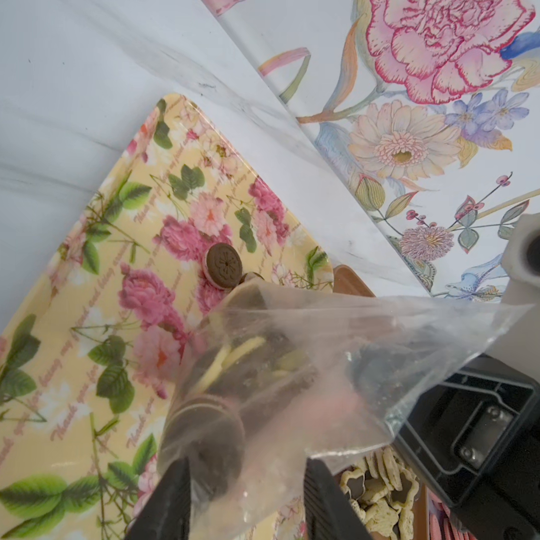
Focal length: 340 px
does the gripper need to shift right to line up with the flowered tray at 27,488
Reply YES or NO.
NO
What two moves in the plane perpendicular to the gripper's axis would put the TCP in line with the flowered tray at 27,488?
0.09 meters left, then 0.04 meters down.
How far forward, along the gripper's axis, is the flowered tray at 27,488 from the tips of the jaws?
0.03 meters forward.
